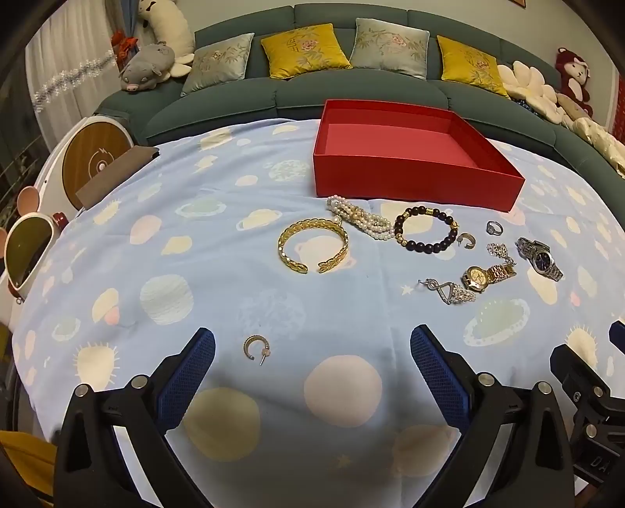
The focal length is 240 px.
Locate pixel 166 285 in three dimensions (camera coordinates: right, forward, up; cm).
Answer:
(-11.9, 16.9, -1.9)

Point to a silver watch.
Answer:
(540, 258)

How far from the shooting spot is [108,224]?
0.874 feet

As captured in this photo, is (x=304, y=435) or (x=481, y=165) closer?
(x=304, y=435)

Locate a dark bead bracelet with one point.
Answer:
(425, 231)

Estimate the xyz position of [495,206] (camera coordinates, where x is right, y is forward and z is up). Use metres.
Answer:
(0.210, 0.218, 0.065)

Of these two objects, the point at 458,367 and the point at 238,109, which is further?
the point at 238,109

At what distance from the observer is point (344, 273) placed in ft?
0.61

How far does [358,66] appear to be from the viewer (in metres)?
0.95

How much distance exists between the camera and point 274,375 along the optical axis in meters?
0.14

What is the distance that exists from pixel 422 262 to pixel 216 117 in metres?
1.02

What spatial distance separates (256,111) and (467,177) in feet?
2.94

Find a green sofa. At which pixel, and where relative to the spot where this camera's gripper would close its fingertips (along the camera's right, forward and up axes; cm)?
(351, 94), offset (14.5, 62.2, 67.5)

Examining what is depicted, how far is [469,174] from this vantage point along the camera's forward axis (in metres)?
0.20

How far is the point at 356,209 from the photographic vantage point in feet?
0.69

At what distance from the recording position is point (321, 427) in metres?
0.12

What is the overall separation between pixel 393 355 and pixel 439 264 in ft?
0.29

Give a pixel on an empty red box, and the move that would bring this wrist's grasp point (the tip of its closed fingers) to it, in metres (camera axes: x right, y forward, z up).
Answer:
(409, 183), offset (0.095, 0.087, 0.113)

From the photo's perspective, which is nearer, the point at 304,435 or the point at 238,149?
the point at 304,435

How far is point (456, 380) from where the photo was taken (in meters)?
0.07

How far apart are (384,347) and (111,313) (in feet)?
0.72

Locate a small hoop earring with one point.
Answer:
[256,347]

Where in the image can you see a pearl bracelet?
(361,217)
